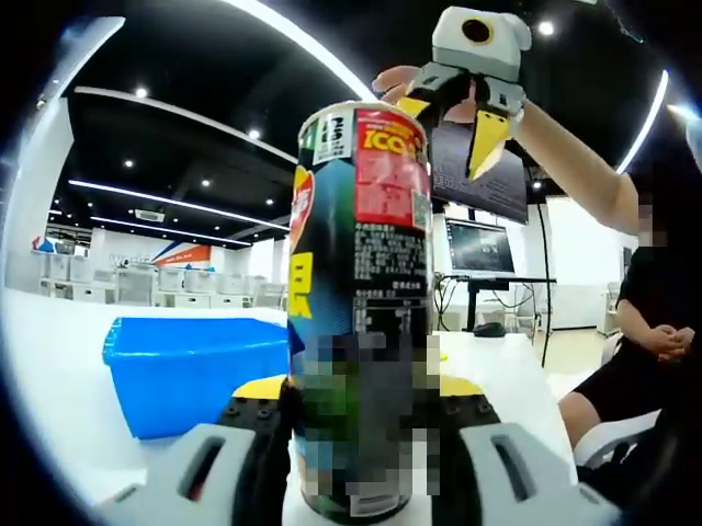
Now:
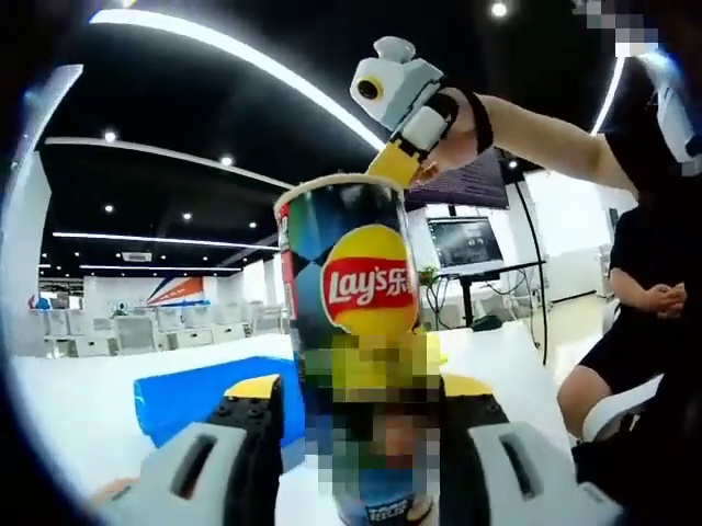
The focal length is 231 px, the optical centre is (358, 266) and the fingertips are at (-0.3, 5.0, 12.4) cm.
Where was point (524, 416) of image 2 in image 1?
[517, 419]
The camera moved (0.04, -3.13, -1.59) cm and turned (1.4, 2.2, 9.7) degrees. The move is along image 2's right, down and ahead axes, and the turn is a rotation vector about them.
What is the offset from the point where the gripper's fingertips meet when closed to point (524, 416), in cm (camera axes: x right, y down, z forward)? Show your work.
Same point in image 1: (517, 419)
Lens distortion: too large to triangulate
Estimated depth ≈ 15.0 cm
Right of the camera ≈ 17.0 cm
Down from the camera ≈ 15.3 cm
From the fingertips = (right, down, depth) − fingertips = (17.0, 15.3, 15.0) − (-0.3, 5.0, 12.4) = (17.3, 10.3, 2.6) cm
Would closing now pinch that exact spot? no
